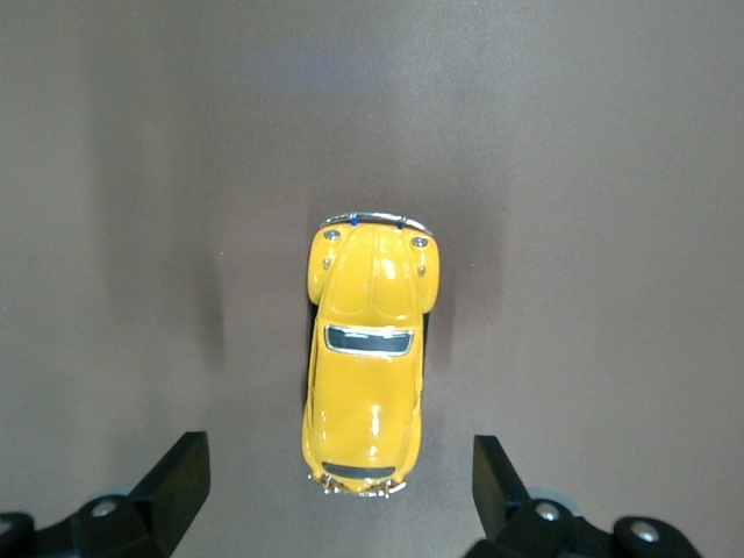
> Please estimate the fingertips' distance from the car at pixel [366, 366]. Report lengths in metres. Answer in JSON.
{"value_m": 0.034}
